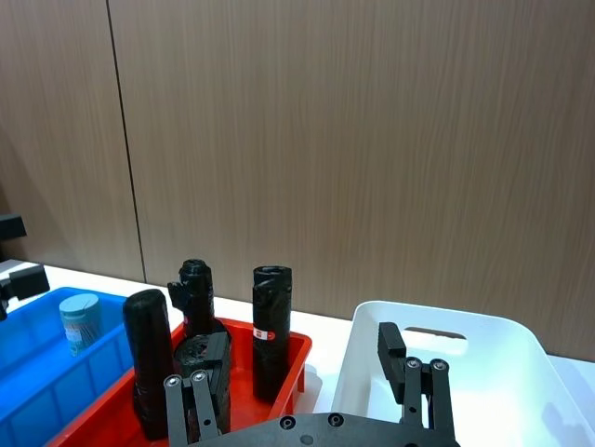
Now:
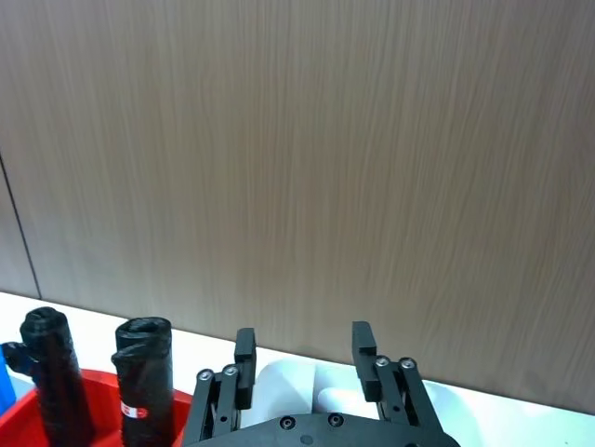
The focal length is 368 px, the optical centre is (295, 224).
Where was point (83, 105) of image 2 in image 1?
[205, 119]
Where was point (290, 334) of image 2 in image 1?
hidden
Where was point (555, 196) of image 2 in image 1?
[588, 177]
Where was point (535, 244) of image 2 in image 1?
[574, 219]
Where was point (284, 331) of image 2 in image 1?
[357, 304]
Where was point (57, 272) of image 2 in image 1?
[162, 257]
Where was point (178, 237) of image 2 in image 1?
[272, 223]
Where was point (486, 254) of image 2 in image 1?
[533, 229]
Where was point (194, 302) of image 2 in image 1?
hidden
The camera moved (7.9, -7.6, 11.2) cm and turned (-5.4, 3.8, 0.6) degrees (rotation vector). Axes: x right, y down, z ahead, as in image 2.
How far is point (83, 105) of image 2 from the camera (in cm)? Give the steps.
Same point in image 1: (205, 119)
Lens distortion: small
Without the rotation = (205, 119) rotated by (5.4, -3.8, -0.6) degrees = (174, 79)
Parallax in x = 174 - 83 = 91 px
Pixels from centre = 174 - 295 = -121 px
Depth = (focal length * move right - pixels from centre * move ahead) / parallax = (368 * 7.9 - (-121) * 11.2) / 91 = (2907.2 - (-1355.2)) / 91 = 4262.4 / 91 = 46.8 cm
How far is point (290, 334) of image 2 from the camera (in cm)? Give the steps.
Same point in image 1: hidden, so can't triangulate
Depth ~ 52.6 cm
